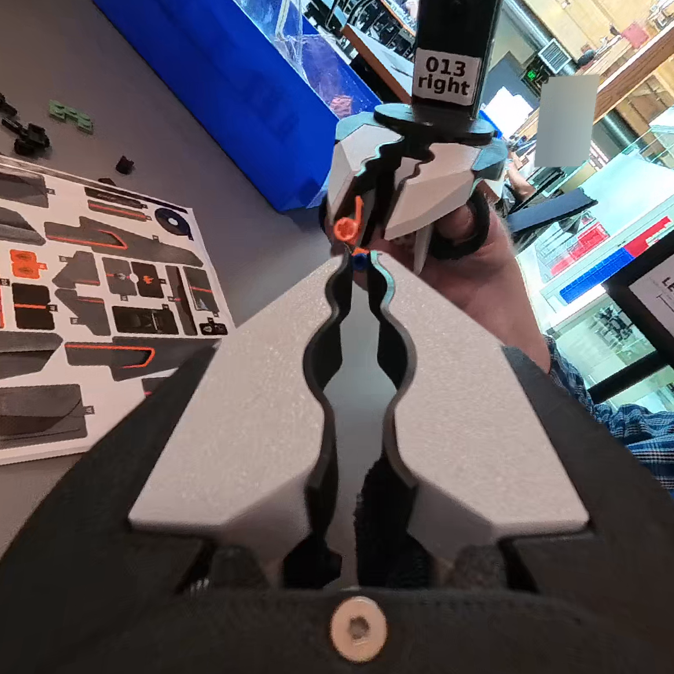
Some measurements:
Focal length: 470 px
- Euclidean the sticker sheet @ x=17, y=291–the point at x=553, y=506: 0.23 m
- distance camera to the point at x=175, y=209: 0.32 m
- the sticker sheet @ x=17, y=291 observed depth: 0.21 m
